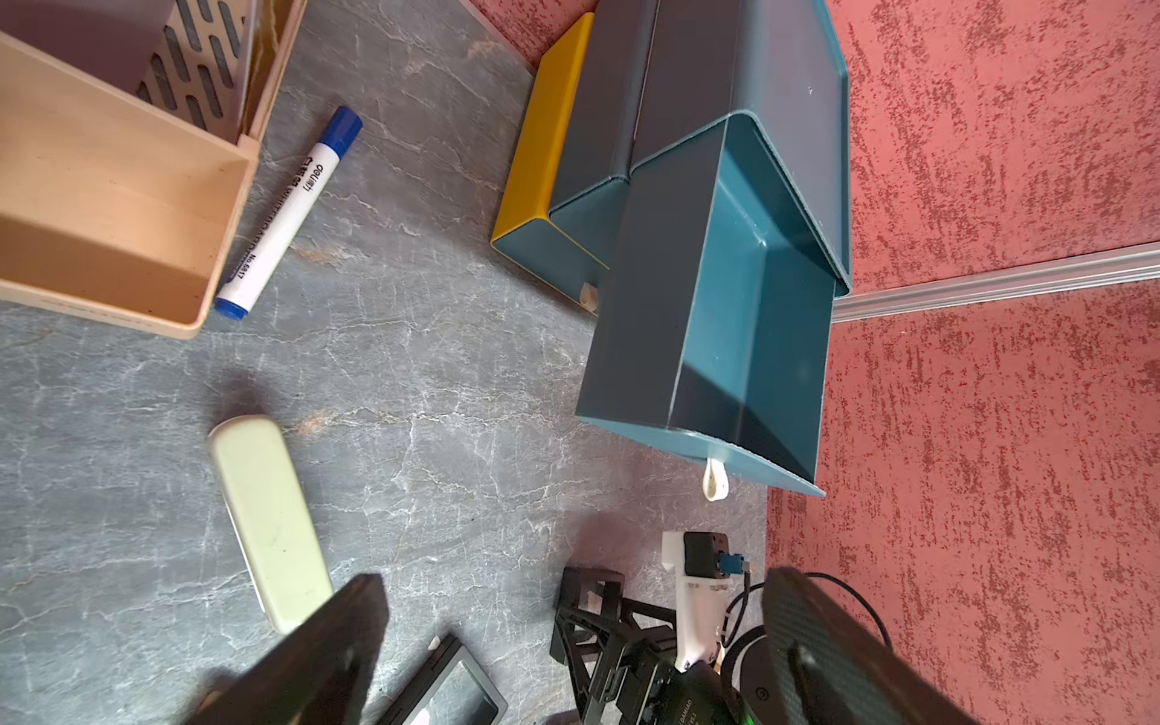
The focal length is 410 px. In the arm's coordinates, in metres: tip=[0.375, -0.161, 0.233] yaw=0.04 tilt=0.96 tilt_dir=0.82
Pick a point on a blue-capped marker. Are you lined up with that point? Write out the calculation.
Blue-capped marker: pixel (239, 293)
Going straight down, the gripper lands at: (316, 488)
Offset right in the picture ≈ -0.049 m
Offset up in the picture ≈ 0.101 m
Picture right, in the arm's axes = (cos(yaw), sin(yaw)) = (cos(0.04), sin(0.04)) = (0.999, 0.040)
Picture up, in the arm's axes = (-sin(yaw), cos(yaw)) = (-0.040, 0.999)
Move = offset right × picture right + offset up × picture up = -0.049 × (0.999, 0.040) + 0.101 × (-0.040, 0.999) = (-0.053, 0.099) m
Goal = tip + move = (0.375, -0.161) + (-0.053, 0.099) = (0.322, -0.062) m
Length of the move = √((-0.053)² + 0.099²) = 0.112 m
Lined up (within 0.02 m)? 0.112 ≥ 0.02, so no
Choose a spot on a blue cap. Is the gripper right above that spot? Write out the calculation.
Blue cap: pixel (344, 127)
Going straight down, the gripper lands at: (316, 488)
Offset right in the picture ≈ -0.006 m (measured in the arm's xy plane; from this camera angle, the point appears right of the landing spot)
Offset up in the picture ≈ 0.213 m
Picture right, in the arm's axes = (cos(yaw), sin(yaw)) = (cos(0.04), sin(0.04)) = (0.999, 0.040)
Picture up, in the arm's axes = (-sin(yaw), cos(yaw)) = (-0.040, 0.999)
Move = offset right × picture right + offset up × picture up = -0.006 × (0.999, 0.040) + 0.213 × (-0.040, 0.999) = (-0.015, 0.213) m
Goal = tip + move = (0.375, -0.161) + (-0.015, 0.213) = (0.360, 0.052) m
Length of the move = √((-0.015)² + 0.213²) = 0.214 m
Lined up (within 0.02 m)? 0.214 ≥ 0.02, so no
